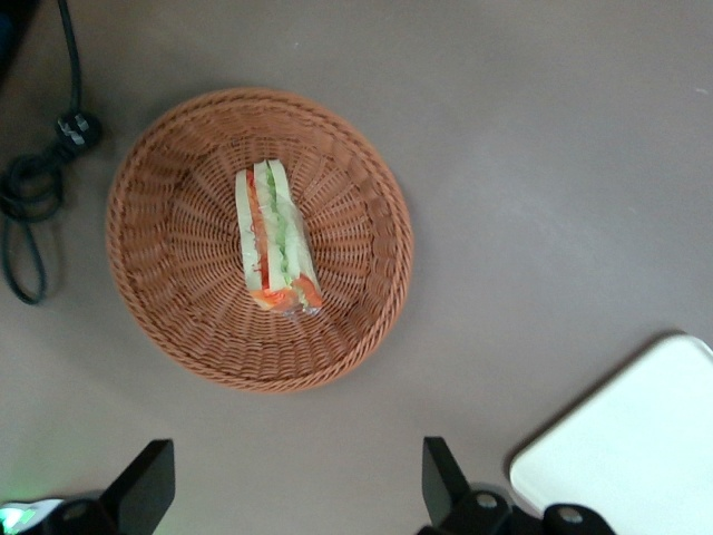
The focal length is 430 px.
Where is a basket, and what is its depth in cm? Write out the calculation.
Position in the image: (167, 301)
Opposite edges: (107, 240), (412, 240)
Span in the image = 412 - 107 = 305 px
Physical span ≈ 28.7 cm
Depth = focal length × physical span / span in the image = 430 × 28.7 / 305 = 40.5 cm
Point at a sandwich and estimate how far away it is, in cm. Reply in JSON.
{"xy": [276, 240], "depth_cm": 39.6}
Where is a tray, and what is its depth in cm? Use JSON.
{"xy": [635, 468], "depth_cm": 50.5}
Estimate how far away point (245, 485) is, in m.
0.524
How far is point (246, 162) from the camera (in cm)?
42.2
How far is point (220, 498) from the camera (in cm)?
52.9
